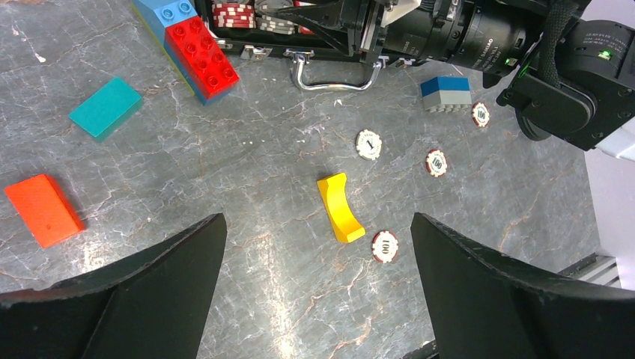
### How big is the gap between the gripper tips and the teal block @ (108, 108)?
approximately 22.2 cm

### Left or right of the gripper: the yellow curved block @ (349, 231)?
right

### right shift needed to reach the orange block @ (40, 202)? Return a boolean.
false

### How far must the end effector move forward until its tips are level with the orange block @ (40, 202)?
approximately 5.9 cm

